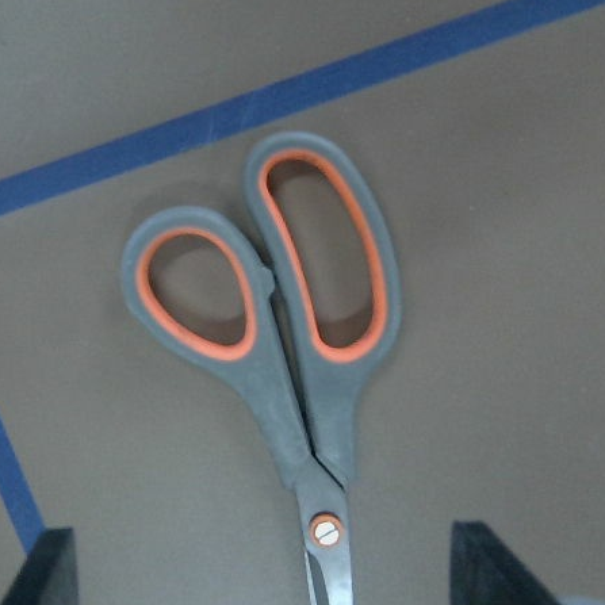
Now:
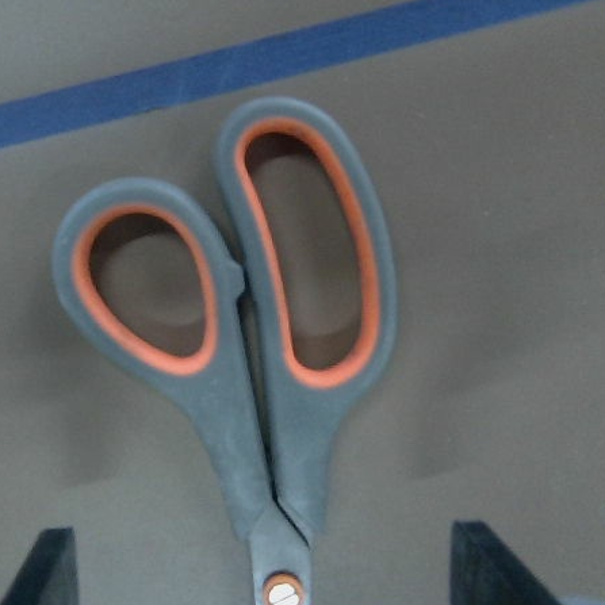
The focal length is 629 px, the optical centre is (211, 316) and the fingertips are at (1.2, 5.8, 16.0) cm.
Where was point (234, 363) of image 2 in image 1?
[271, 347]
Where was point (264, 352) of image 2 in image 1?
[295, 336]
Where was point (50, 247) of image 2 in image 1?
[117, 268]
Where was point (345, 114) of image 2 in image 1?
[346, 139]
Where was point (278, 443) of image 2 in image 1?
[312, 408]
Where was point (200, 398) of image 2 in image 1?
[246, 377]
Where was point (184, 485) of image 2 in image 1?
[239, 448]
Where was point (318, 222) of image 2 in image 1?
[331, 228]
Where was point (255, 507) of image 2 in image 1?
[298, 461]
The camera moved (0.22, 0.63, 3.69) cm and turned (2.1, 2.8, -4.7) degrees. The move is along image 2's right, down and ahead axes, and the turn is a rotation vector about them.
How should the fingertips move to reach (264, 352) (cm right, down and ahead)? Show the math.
Match in image 1: (295, 336)
Lens distortion: small, but the parallax is too slight for a reliable depth
Depth ≈ 15.2 cm
Right of the camera = (x - centre x) · depth / focal length = (264 - 211) · 15.2 / 629 = 1.3 cm
Down from the camera = (y - centre y) · depth / focal length = (352 - 316) · 15.2 / 629 = 0.9 cm
From the fingertips = (right, down, depth) - fingertips = (1.3, 0.9, 15.2) - (1.2, 5.8, 16.0) = (0.1, -4.9, -0.8) cm
Between the fingers? no
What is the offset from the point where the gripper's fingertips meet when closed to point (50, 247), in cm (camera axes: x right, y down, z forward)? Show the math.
Match in image 1: (117, 268)
Lens distortion: small
With the camera's turn undone = (117, 268) rotated by (-2.1, -2.8, 4.7) degrees = (89, 282)
Shift in x = 89 - 50 = 39 px
Pixels from centre = 89 - 211 = -122 px
Depth = (focal length · move right - pixels from centre · move ahead) / shift = (629 · 0.22 - (-122) · 3.69) / 39 = (138.38 - (-450.18)) / 39 = 588.56 / 39 = 15.1 cm
Right of the camera = (x - centre x) · depth / focal length = (50 - 211) · 15.1 / 629 = -3.9 cm
Down from the camera = (y - centre y) · depth / focal length = (247 - 316) · 15.1 / 629 = -1.7 cm
From the fingertips = (right, down, depth) - fingertips = (-3.9, -1.7, 15.1) - (1.2, 5.8, 16.0) = (-5.1, -7.5, -0.9) cm
Between the fingers? no
